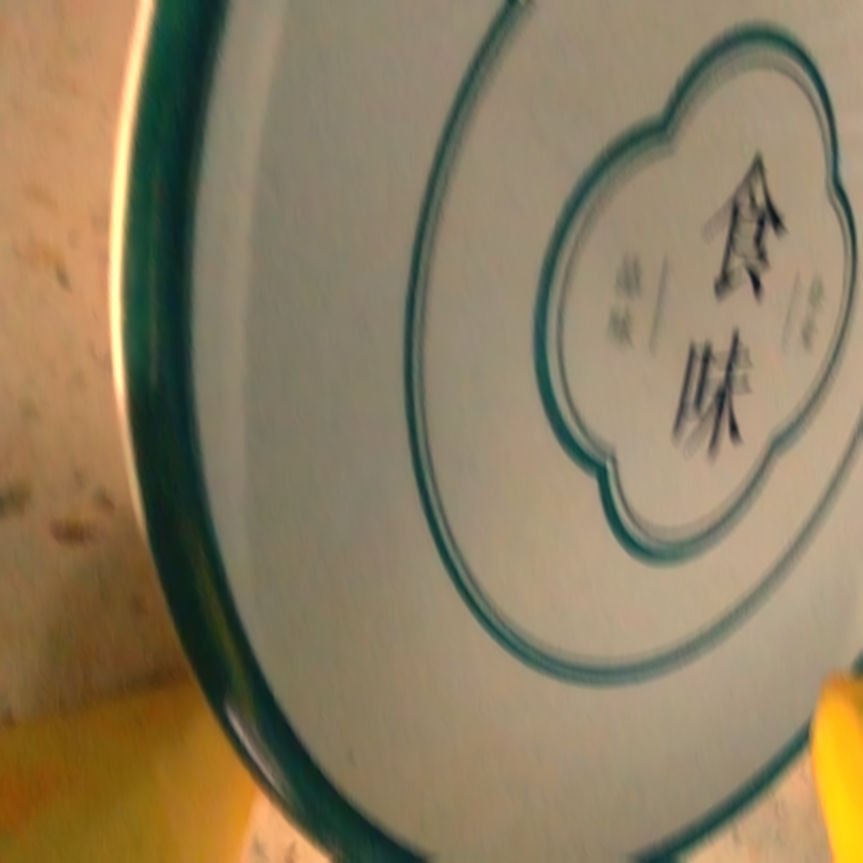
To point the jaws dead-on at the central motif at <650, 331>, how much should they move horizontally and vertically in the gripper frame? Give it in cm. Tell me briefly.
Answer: 1.6 centimetres to the right and 3.1 centimetres up.
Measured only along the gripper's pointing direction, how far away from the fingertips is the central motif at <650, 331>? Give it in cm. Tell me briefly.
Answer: Approximately 4.0 centimetres.
